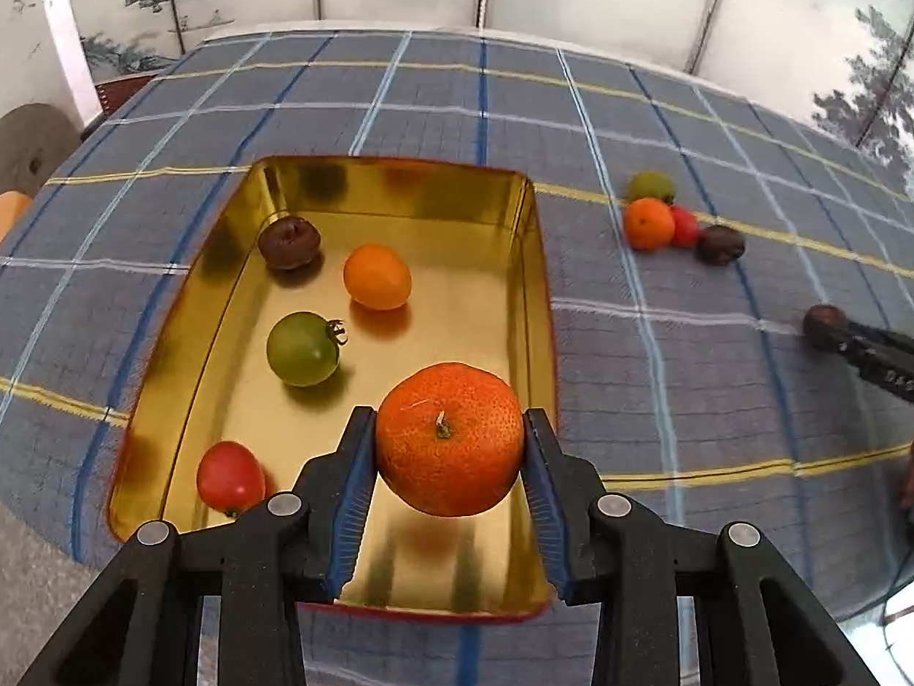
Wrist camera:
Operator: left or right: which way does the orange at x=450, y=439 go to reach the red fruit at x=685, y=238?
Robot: right
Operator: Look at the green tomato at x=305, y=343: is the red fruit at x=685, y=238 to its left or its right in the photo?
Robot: right
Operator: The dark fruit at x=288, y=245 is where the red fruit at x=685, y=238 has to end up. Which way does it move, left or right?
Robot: left
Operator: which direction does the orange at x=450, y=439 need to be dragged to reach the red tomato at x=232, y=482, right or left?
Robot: left
